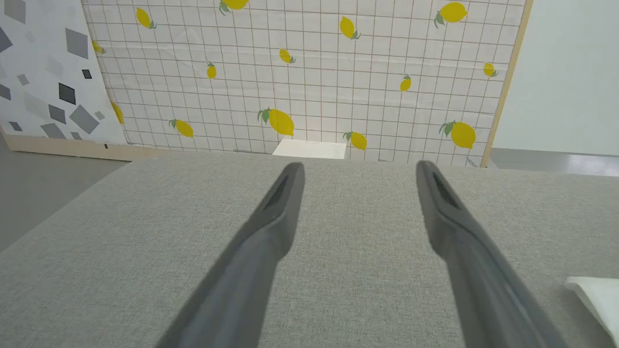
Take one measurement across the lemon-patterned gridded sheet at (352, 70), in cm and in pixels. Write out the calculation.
Actual size ≈ 125.3 cm
Opposite edges: (98, 55), (503, 80)
Apparent size = sqrt((503 - 98)^2 + (80 - 55)^2) = 406 px
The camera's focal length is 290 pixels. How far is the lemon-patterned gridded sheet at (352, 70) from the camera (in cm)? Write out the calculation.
Depth = focal length * actual size / apparent size = 290 * 125.3 / 406 = 89.5 cm
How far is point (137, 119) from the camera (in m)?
0.99
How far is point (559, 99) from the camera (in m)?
1.00
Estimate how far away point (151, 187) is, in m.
0.37
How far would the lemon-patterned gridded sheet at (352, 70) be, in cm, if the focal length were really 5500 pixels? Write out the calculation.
Depth = focal length * actual size / apparent size = 5500 * 125.3 / 406 = 1697.4 cm
